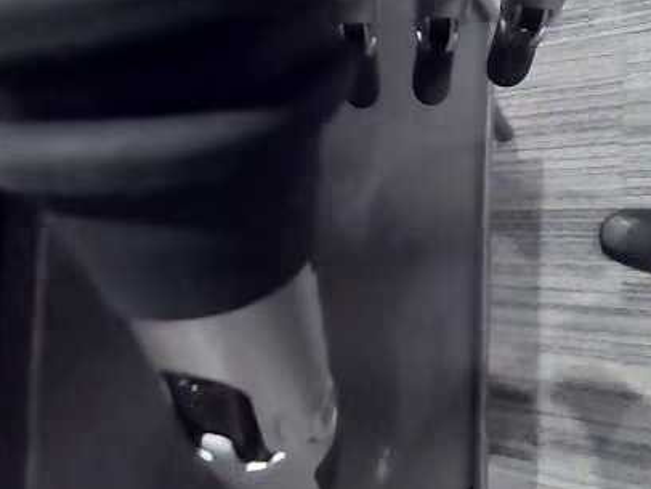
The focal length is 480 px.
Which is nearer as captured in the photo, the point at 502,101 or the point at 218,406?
the point at 218,406

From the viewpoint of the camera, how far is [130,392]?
0.10 metres

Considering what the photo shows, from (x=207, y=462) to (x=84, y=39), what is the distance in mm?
63

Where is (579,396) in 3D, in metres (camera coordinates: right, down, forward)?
(0.304, 0.183, 0.564)

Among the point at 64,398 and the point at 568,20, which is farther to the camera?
the point at 568,20

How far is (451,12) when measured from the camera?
128 millimetres

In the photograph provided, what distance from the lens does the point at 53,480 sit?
89mm

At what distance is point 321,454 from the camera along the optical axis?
8.5 centimetres

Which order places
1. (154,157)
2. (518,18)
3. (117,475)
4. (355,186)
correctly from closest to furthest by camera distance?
(154,157), (117,475), (518,18), (355,186)

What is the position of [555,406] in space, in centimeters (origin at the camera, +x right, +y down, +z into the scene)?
(28.1, 19.8, 57.9)

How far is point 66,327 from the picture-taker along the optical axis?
0.09 meters

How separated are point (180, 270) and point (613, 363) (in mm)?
617

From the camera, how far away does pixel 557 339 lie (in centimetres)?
58.0

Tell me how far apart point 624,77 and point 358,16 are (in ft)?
1.88

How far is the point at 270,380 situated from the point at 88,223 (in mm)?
32

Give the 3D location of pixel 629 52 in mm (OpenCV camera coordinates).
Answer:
(368, -234, 545)

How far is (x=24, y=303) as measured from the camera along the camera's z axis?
0.273 ft

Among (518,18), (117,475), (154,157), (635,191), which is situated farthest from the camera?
(635,191)

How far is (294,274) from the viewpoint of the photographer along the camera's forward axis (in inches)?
2.62

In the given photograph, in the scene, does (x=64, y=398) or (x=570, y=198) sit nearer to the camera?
(x=64, y=398)

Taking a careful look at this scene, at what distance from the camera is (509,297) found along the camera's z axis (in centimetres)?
61.4

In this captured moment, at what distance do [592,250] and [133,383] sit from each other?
58.4cm
